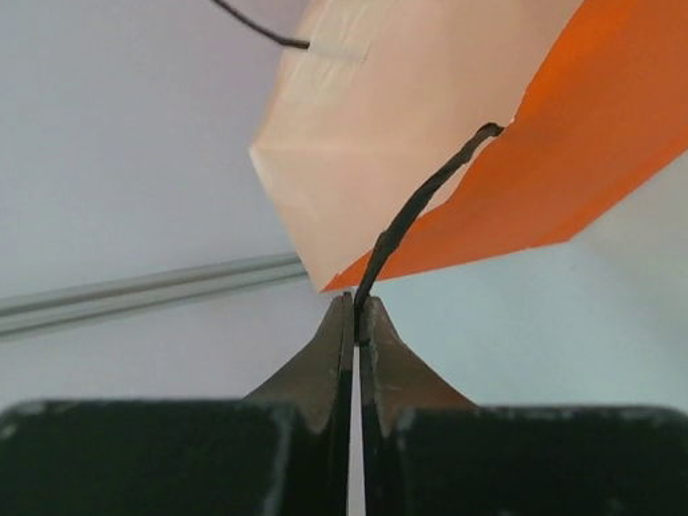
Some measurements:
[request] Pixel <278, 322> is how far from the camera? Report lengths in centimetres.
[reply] ~66.2 cm
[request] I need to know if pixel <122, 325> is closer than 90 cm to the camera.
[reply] yes
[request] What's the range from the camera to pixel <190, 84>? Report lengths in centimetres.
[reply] ~44.1 cm
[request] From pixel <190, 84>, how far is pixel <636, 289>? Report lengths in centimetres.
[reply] ~40.3 cm
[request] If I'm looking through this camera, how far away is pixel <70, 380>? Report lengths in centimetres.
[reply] ~52.5 cm
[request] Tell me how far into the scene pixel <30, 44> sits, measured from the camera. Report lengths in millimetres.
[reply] ~358 mm
